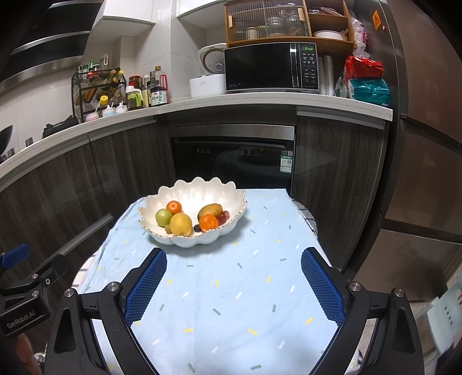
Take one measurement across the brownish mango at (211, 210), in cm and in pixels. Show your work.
Real span ≈ 6.8 cm
Edges: (197, 214), (222, 208)
Span in the image = √((222 - 197)² + (214 - 208)²) = 26 px
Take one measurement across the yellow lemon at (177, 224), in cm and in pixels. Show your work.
Real span ≈ 5.3 cm
Edges: (169, 224), (192, 224)
Span in the image = 192 - 169 = 23 px
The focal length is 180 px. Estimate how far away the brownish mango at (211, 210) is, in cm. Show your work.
Depth = focal length · real span / span in the image = 180 · 6.8 / 26 = 47.1 cm
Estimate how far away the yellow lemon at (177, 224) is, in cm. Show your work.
Depth = focal length · real span / span in the image = 180 · 5.3 / 23 = 41.5 cm
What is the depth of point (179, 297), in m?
0.275
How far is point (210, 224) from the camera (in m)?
0.412
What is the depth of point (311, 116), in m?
0.502
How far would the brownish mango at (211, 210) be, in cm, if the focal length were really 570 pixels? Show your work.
Depth = focal length · real span / span in the image = 570 · 6.8 / 26 = 149.1 cm
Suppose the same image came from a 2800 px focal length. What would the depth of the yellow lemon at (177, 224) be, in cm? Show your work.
Depth = focal length · real span / span in the image = 2800 · 5.3 / 23 = 645.2 cm
